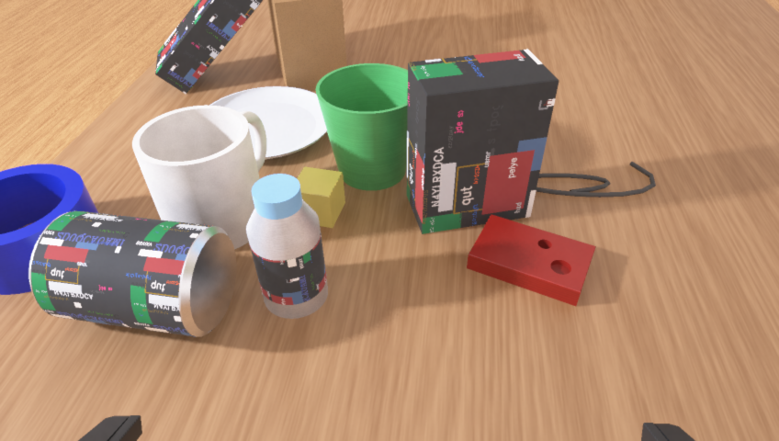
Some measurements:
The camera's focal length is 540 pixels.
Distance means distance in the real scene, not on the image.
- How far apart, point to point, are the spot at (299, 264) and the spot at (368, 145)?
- approx. 0.14 meters
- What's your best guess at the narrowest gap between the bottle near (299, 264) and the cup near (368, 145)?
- approx. 0.10 meters
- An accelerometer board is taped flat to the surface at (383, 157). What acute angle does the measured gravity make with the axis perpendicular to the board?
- approx. 81 deg
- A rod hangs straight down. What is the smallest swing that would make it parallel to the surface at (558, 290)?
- approx. 0 deg
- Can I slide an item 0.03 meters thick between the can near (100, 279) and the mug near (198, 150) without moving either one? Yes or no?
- no
